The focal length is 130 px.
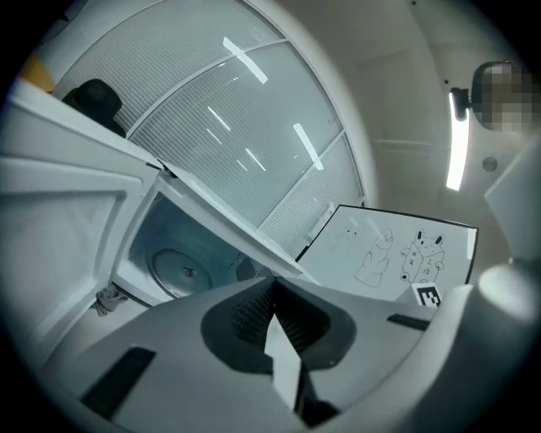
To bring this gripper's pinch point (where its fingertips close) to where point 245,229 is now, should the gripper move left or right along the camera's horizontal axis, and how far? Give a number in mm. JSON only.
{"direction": "left", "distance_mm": 50}

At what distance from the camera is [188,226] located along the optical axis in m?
0.383

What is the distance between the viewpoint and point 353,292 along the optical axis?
0.648 m

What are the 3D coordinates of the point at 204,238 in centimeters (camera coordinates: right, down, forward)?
(-24.0, 8.1, 41.6)

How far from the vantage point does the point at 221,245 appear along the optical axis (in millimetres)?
444

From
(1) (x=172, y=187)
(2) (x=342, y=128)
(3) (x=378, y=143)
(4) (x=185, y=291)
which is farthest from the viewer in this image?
(3) (x=378, y=143)

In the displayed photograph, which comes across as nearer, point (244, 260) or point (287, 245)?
point (244, 260)

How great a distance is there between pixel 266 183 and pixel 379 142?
2.061 metres

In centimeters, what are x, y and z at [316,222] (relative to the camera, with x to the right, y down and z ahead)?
(48.6, 8.4, 134.9)

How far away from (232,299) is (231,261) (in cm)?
42.5

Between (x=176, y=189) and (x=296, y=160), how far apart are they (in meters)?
1.031

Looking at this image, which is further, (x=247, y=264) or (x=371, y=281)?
(x=371, y=281)

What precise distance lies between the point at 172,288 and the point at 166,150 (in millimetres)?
783

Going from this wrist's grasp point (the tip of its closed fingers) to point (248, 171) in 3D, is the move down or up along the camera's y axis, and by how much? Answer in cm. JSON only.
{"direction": "up", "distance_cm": 36.4}

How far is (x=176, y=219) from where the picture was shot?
14.12 inches

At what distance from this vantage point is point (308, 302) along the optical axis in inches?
2.65

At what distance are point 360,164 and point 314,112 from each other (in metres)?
0.998

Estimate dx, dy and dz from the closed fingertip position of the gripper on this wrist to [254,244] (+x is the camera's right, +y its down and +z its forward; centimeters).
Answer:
(-3.8, -0.3, 10.0)

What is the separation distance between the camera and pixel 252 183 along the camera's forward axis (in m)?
0.906

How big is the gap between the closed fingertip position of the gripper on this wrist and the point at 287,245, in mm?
1170

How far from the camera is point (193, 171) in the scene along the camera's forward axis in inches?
27.55

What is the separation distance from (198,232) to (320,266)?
0.940 meters

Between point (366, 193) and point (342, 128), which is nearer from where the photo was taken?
point (342, 128)

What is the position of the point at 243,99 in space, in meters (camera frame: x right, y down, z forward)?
(-0.200, -0.799, 0.689)

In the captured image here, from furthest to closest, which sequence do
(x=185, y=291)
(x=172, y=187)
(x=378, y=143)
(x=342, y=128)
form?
(x=378, y=143)
(x=342, y=128)
(x=185, y=291)
(x=172, y=187)

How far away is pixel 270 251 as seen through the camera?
0.225 m

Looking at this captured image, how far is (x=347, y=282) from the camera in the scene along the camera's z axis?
72.1 cm
